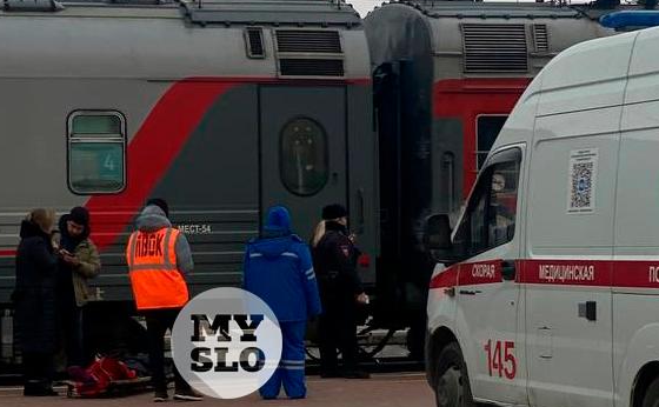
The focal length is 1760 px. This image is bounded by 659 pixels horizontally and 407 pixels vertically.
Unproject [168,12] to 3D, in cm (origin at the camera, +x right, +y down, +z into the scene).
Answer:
(-166, -197, 1812)

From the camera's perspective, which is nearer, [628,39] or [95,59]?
[628,39]

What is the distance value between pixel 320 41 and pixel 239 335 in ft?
13.2

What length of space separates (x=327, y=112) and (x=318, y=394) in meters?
3.44

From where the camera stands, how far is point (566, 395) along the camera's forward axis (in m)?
10.7

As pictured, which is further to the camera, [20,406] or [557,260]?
[20,406]

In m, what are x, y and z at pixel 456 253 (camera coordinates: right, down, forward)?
(0.89, 0.35, 12.33)

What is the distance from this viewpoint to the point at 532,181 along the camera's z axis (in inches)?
445

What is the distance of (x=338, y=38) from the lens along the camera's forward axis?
18.1 metres

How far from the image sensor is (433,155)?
1803cm

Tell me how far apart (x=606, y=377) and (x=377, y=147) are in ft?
27.1

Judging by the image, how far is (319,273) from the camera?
56.6 ft

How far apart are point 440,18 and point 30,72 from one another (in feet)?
14.1

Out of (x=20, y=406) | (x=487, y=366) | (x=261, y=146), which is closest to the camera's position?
(x=487, y=366)

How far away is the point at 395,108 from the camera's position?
61.0 feet

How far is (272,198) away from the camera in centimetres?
1770

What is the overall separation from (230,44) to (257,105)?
698 mm

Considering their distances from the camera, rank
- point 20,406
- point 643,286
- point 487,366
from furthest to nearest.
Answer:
point 20,406 > point 487,366 > point 643,286

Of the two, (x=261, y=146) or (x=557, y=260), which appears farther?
(x=261, y=146)

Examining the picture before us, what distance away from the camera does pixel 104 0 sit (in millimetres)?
18249

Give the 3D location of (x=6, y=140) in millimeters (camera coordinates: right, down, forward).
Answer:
(-3098, -604, 16811)

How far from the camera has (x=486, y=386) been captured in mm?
11775

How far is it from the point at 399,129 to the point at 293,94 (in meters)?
1.37
